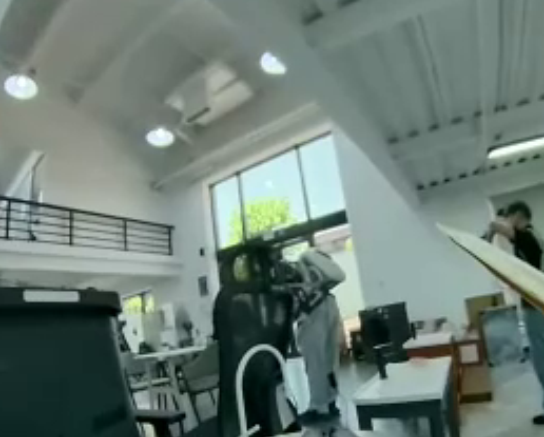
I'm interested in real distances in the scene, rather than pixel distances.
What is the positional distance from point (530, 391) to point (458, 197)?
305.8 centimetres

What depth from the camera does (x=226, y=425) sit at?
863 millimetres

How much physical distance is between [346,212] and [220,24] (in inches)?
138.99

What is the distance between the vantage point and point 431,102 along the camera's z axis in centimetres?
276.3

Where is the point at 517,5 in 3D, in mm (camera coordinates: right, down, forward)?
(1541, -1497, 1595)

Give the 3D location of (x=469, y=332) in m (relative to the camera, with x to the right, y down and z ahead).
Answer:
(2.790, 1.563, 3.789)

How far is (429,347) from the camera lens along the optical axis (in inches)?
87.64

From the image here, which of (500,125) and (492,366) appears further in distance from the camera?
(492,366)

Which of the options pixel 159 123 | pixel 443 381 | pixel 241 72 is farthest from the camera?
pixel 159 123

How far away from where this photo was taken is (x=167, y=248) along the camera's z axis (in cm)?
737.9

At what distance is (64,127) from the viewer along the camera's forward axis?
5541mm

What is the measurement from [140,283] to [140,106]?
361.1 cm

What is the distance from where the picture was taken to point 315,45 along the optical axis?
1.846 m

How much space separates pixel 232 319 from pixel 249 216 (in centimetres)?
566.6

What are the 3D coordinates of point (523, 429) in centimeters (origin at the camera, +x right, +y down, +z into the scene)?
(189.5, 155.5, 162.4)

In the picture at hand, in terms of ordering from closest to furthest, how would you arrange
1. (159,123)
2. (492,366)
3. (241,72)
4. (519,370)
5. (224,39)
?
(519,370) < (492,366) < (224,39) < (241,72) < (159,123)

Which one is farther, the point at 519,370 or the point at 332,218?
the point at 332,218

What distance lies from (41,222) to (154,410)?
5661mm

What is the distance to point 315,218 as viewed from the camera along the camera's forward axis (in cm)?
573.6

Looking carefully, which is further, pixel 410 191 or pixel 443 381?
pixel 410 191

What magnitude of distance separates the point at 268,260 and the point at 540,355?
2.216 meters

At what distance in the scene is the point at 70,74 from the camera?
4998 mm

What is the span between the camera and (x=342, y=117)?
249.8cm
